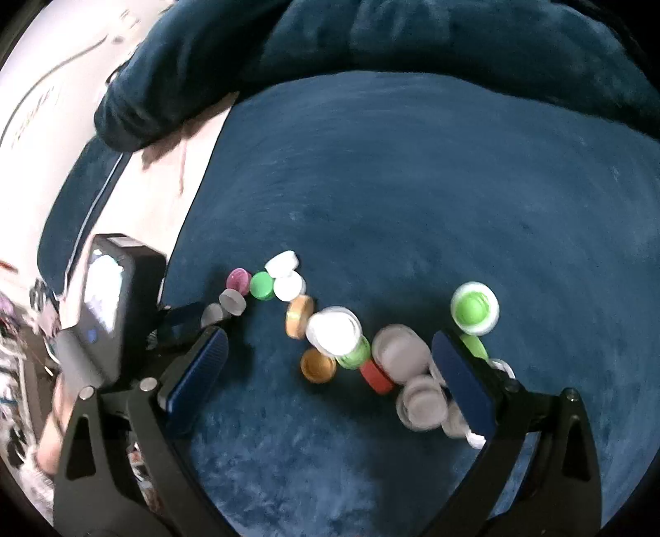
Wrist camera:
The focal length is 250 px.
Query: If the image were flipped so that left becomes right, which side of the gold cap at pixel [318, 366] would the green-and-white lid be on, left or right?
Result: Left.
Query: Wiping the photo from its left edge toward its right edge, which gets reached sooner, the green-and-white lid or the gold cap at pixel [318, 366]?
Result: The gold cap.
